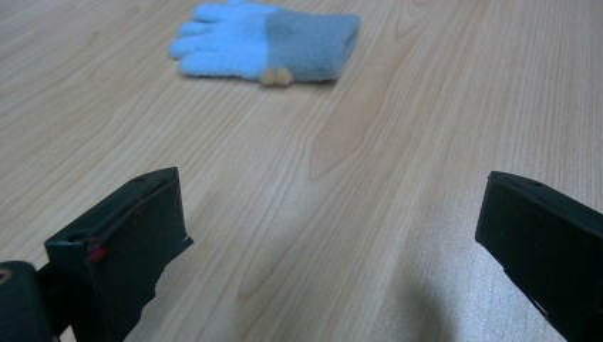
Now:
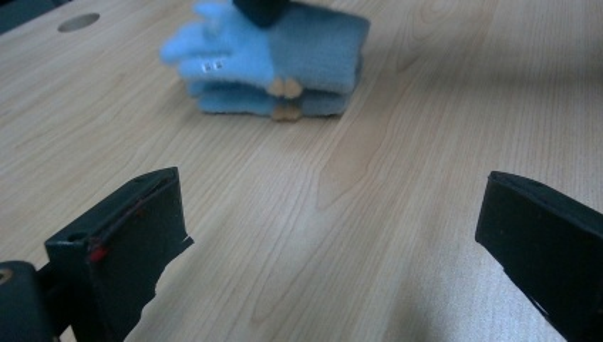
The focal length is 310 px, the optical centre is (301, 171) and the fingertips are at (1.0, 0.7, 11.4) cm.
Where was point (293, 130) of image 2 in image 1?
[285, 96]
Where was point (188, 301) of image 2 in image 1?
[169, 275]
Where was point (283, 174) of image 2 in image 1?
[273, 142]
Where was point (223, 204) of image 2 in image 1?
[209, 172]
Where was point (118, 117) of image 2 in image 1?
[92, 78]
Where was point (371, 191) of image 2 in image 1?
[367, 161]
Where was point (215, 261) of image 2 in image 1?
[199, 233]
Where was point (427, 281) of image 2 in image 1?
[425, 255]
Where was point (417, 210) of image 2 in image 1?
[415, 181]
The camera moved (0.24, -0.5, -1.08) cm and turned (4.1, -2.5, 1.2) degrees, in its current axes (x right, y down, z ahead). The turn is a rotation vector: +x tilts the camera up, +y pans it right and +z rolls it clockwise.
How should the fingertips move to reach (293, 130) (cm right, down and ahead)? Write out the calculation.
Match in image 1: (285, 96)
Lens distortion: small
With the camera's turn undone = (285, 96) rotated by (-4.1, 2.5, -1.2) degrees = (297, 119)
Disparity in y = 119 - 130 = -11 px
Pixels from centre = 119 - 171 = -52 px
Depth = (focal length * move down - pixels from centre * move ahead) / disparity = (310 * (-0.5) - (-52) * (-1.08)) / (-11) = (-155 - 56.16) / (-11) = -211.16 / (-11) = 19.2 cm
Right of the camera = (x - centre x) * depth / focal length = (293 - 301) * 19.2 / 310 = -0.5 cm
Down from the camera = (y - centre y) * depth / focal length = (130 - 171) * 19.2 / 310 = -2.5 cm
From the fingertips = (right, down, depth) - fingertips = (-0.5, -2.5, 19.2) - (1.0, 0.7, 11.4) = (-1.5, -3.2, 7.8) cm
Between the fingers? no
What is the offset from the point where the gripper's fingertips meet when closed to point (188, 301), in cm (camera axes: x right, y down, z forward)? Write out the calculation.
Match in image 1: (169, 275)
Lens distortion: small
With the camera's turn undone = (169, 275) rotated by (-4.1, 2.5, -1.2) degrees = (184, 301)
Disparity in x = 184 - 188 = -4 px, too small to triangulate
Depth by eye ~ 13.3 cm
Right of the camera = (x - centre x) * depth / focal length = (188 - 301) * 13.3 / 310 = -4.8 cm
Down from the camera = (y - centre y) * depth / focal length = (301 - 171) * 13.3 / 310 = 5.6 cm
From the fingertips = (right, down, depth) - fingertips = (-4.8, 5.6, 13.3) - (1.0, 0.7, 11.4) = (-5.8, 4.9, 1.9) cm
Between the fingers? no
